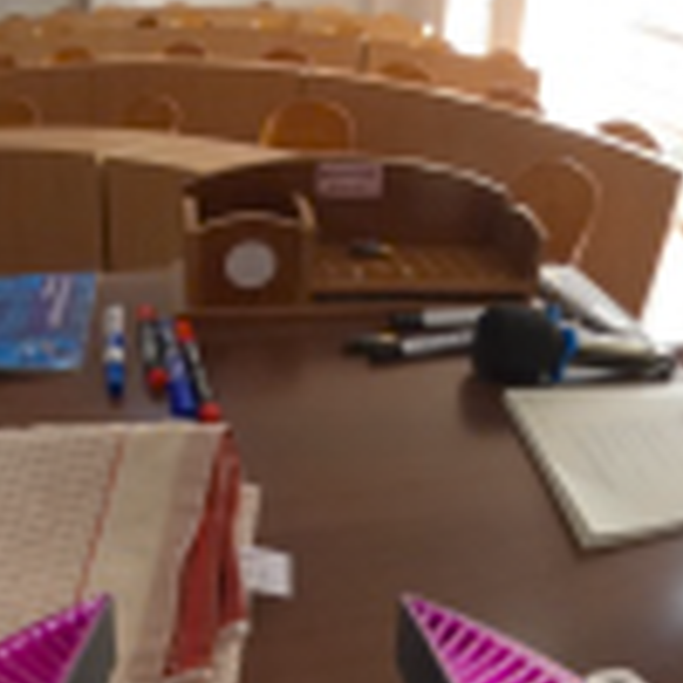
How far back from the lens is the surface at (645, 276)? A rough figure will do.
The surface at (645, 276) is at a depth of 238 cm.
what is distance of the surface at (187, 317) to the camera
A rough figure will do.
The camera sees the surface at (187, 317) at a depth of 58 cm.
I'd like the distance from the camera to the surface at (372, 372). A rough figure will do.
Along the camera's viewing axis, the surface at (372, 372) is 55 cm out.
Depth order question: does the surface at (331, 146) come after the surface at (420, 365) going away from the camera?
Yes.
